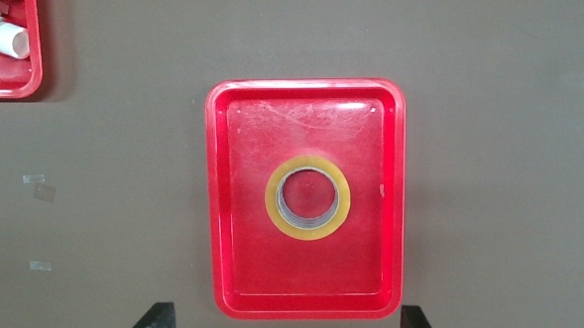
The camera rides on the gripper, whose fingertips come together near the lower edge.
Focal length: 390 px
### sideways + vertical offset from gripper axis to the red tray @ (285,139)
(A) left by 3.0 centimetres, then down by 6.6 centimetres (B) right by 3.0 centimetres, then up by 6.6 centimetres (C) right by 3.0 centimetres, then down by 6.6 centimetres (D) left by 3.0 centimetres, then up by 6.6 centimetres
D

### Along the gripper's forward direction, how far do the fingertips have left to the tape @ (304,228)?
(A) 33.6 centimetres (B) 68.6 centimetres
A

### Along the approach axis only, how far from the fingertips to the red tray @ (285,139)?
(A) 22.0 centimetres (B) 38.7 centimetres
B

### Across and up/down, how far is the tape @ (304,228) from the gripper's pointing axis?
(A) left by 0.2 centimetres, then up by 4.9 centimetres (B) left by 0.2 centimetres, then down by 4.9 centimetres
B

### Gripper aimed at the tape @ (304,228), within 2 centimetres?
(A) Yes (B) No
B

